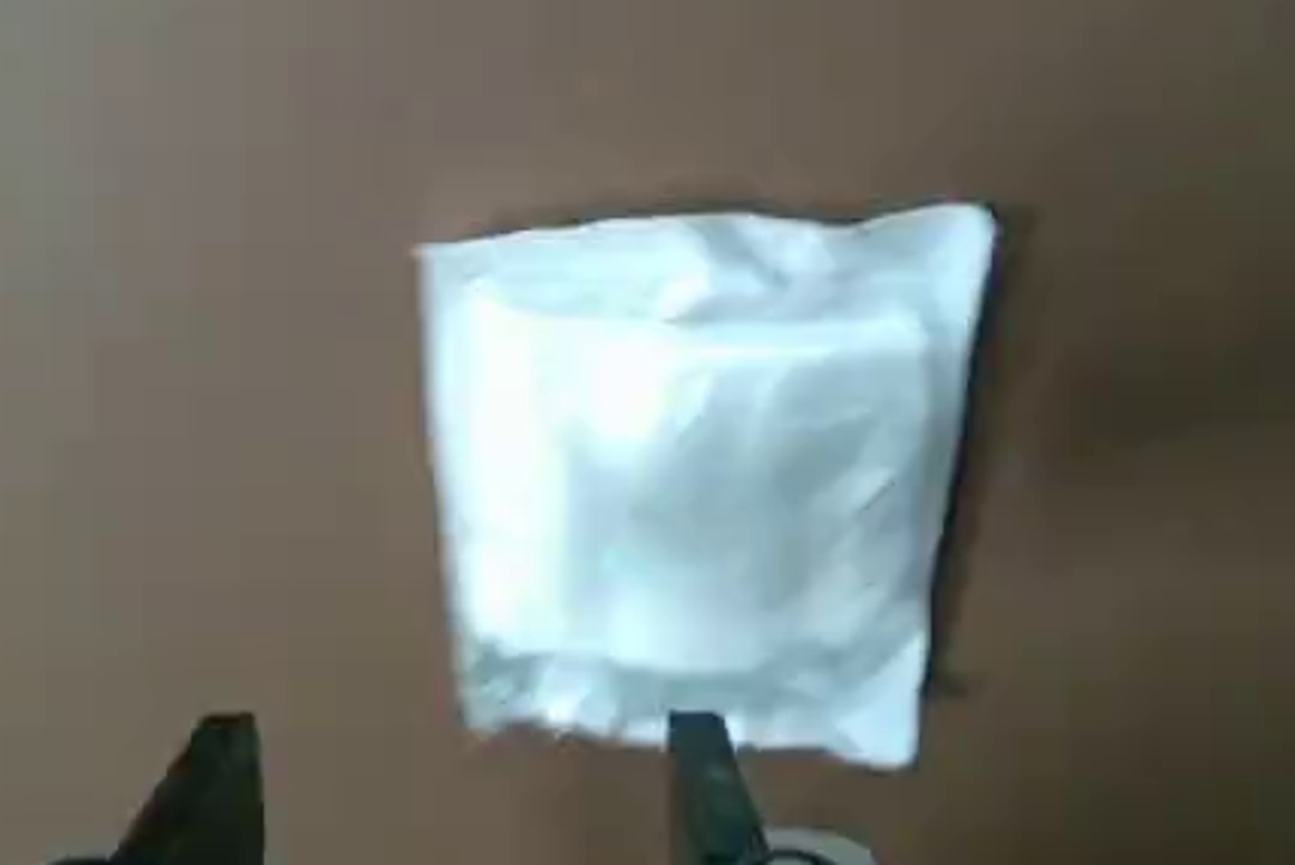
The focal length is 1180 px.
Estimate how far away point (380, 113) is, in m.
0.179
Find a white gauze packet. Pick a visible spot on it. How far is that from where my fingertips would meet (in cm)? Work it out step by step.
Where the fingertips would meet: pixel (470, 757), depth ≈ 15.6 cm
White gauze packet: pixel (696, 417), depth ≈ 18.9 cm
Ahead = object depth - fingertip depth = 18.9 - 15.6 = 3.3 cm
Right of the fingertips ≈ 3.4 cm
Down from the fingertips ≈ -4.3 cm
Straight-line distance = √(ahead² + right² + down²) = √(3.3² + 3.4² + (-4.3)²) = 6.4 cm
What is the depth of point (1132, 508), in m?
0.213
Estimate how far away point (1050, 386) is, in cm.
20.2
